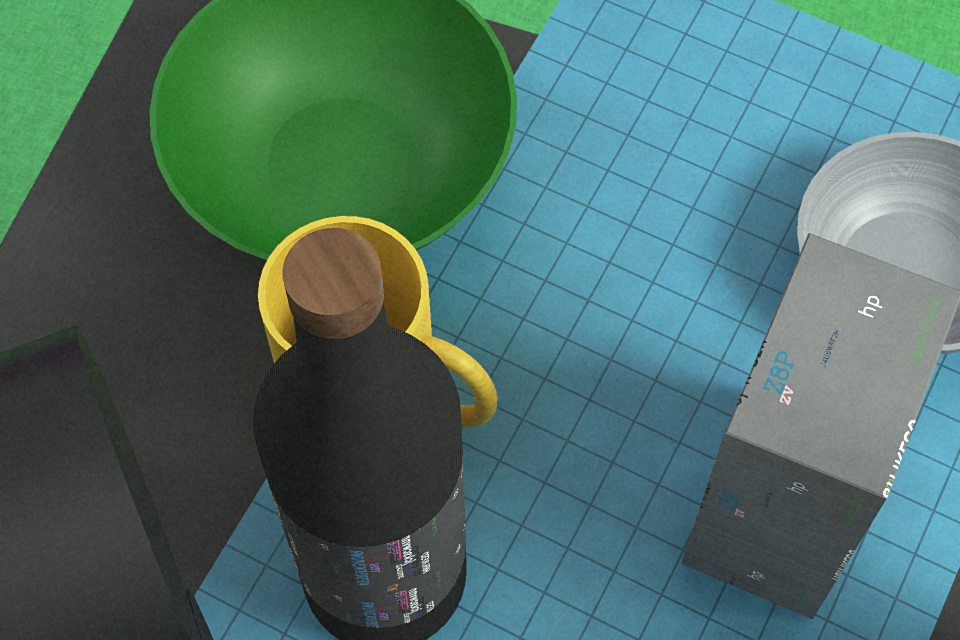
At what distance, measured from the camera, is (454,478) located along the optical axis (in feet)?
2.115

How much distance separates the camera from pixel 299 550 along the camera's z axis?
683mm

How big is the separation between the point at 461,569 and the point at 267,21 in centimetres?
31.3

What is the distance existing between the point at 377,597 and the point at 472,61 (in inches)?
11.86

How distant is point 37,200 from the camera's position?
2.893 feet

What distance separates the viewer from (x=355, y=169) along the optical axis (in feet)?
2.899

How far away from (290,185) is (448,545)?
258 mm

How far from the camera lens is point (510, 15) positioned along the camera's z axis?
5.811 feet

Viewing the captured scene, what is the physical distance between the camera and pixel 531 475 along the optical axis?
81.5 cm

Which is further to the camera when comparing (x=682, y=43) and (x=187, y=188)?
(x=682, y=43)

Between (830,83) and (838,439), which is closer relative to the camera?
(838,439)

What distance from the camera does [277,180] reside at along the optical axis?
2.890ft

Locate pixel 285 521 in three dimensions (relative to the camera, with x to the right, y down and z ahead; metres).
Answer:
(-0.075, 0.078, 0.663)

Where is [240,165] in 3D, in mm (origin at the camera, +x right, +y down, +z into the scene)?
(-123, -79, 880)

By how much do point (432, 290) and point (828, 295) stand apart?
24.3cm

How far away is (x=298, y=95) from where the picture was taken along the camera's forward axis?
0.901 metres

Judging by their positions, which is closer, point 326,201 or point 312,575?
point 312,575
